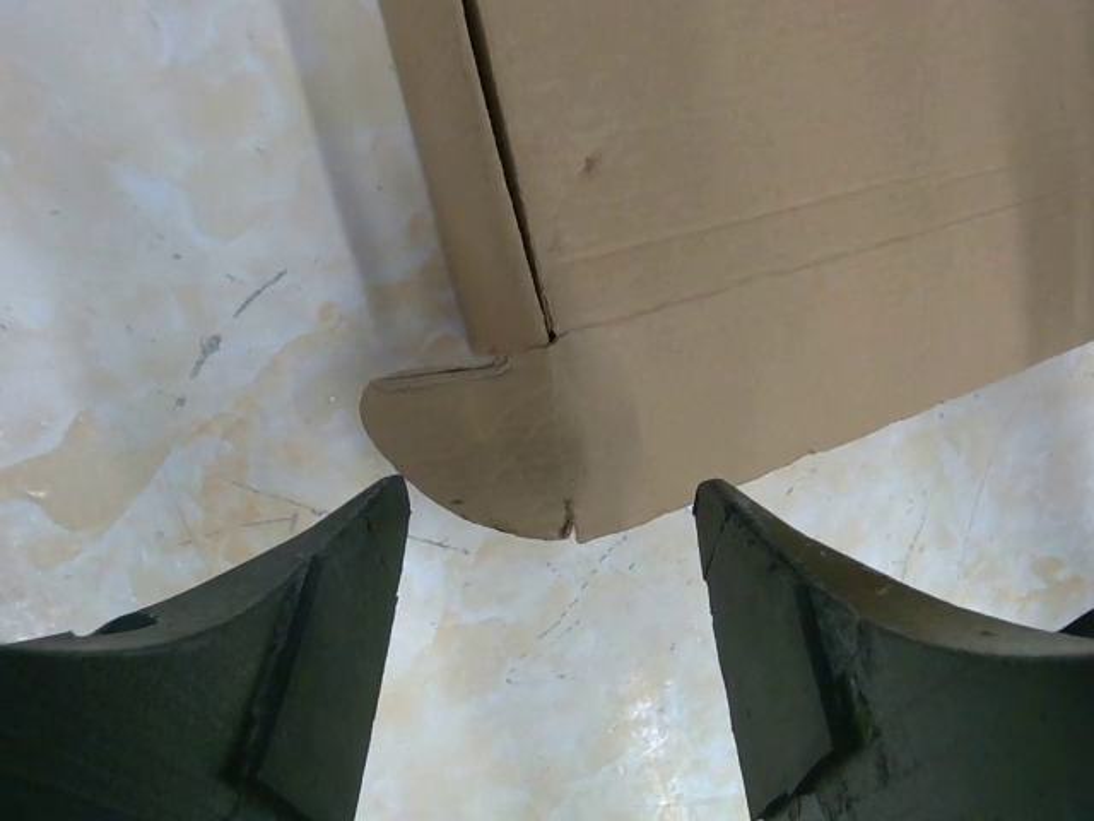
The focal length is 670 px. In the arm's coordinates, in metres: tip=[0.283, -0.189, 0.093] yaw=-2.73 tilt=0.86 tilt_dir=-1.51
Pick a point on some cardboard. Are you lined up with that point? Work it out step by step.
Cardboard: at (799, 221)
Spot straight below the gripper: (526, 479)
Error right in the image ≈ 0.076 m
Error up in the image ≈ 0.068 m
Image right, in the arm's axes = (cos(yaw), sin(yaw)) = (cos(-2.73), sin(-2.73)) = (-0.916, -0.400)
Image up, in the arm's axes = (-sin(yaw), cos(yaw)) = (0.400, -0.916)
Move = error right × image right + error up × image up = 0.076 × (-0.916, -0.400) + 0.068 × (0.400, -0.916) = (-0.042, -0.093) m
Goal = tip + move = (0.283, -0.189) + (-0.042, -0.093) = (0.241, -0.282) m
Length of the move = √((-0.042)² + (-0.093)²) = 0.102 m
Lined up (within 0.02 m)? 0.102 ≥ 0.02, so no
